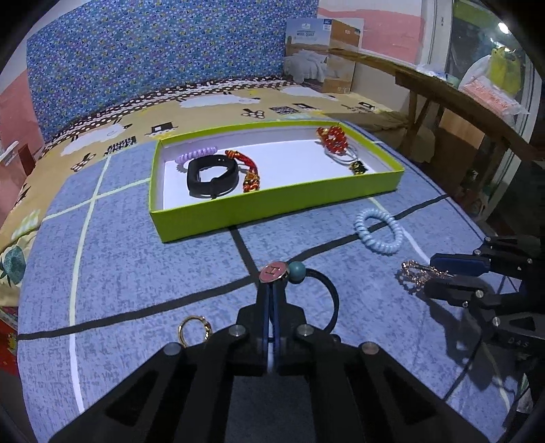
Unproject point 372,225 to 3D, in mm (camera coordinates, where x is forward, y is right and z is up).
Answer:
(185, 99, 9)

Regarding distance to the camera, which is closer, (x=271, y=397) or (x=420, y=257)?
(x=271, y=397)

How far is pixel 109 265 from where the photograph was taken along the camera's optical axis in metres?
0.136

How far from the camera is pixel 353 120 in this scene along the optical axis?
2.031 feet

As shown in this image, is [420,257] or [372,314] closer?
[372,314]

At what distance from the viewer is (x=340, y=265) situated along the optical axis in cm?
15.1

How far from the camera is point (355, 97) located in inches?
39.86

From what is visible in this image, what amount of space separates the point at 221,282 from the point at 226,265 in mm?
14

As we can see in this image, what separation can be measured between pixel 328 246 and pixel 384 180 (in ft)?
0.384

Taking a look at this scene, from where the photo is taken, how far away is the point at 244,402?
0.086 meters

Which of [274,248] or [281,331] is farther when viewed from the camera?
[274,248]

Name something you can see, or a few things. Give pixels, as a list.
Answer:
- hair tie [332,300]

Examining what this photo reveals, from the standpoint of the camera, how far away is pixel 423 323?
0.118 meters

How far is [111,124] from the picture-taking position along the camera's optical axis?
0.608 m

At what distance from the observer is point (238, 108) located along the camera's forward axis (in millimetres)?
644

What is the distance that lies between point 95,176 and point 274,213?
0.274 meters

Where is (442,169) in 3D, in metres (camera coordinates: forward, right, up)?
(0.858, 0.993, 0.371)

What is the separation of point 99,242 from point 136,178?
104 mm
